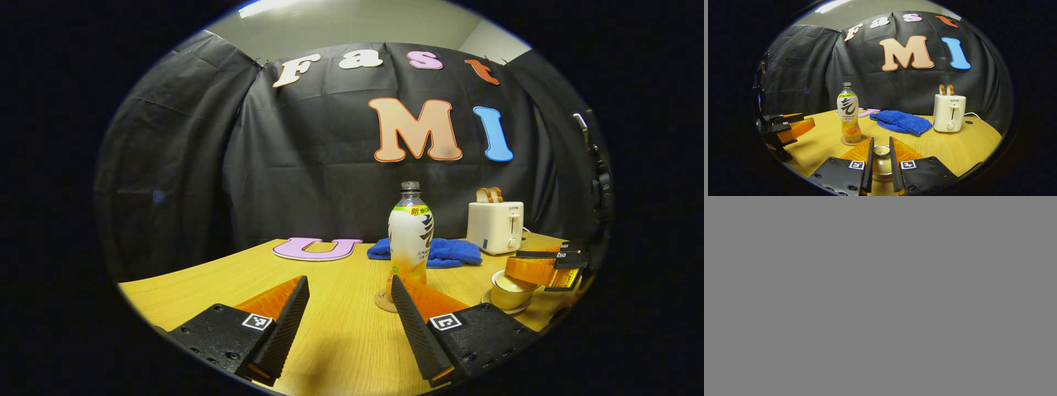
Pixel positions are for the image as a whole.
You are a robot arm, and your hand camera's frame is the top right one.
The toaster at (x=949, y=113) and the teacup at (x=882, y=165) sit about 13.0 inches from each other.
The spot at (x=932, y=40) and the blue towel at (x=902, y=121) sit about 27.3 inches from each other.
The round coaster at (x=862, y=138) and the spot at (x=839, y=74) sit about 31.4 inches from each other.
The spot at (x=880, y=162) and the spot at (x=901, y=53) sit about 27.8 inches from each other.
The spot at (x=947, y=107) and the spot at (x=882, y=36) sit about 31.7 inches from each other.
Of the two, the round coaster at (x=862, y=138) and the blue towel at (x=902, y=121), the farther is the blue towel.
